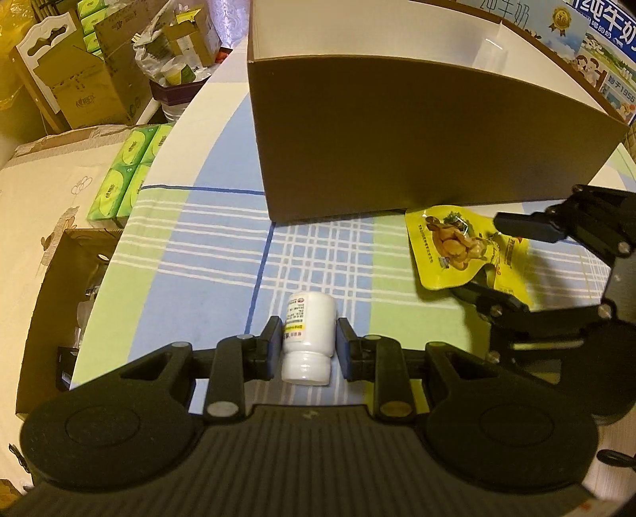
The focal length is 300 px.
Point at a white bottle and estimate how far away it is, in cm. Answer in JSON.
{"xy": [308, 338], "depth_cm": 13.2}
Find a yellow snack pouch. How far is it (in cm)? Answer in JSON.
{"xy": [457, 251], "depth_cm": 17.5}
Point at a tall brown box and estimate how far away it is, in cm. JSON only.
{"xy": [417, 139], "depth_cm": 15.2}
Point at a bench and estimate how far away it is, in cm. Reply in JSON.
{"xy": [191, 247], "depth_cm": 19.8}
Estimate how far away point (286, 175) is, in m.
0.165
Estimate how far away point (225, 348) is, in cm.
9.2
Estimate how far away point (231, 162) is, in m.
0.239
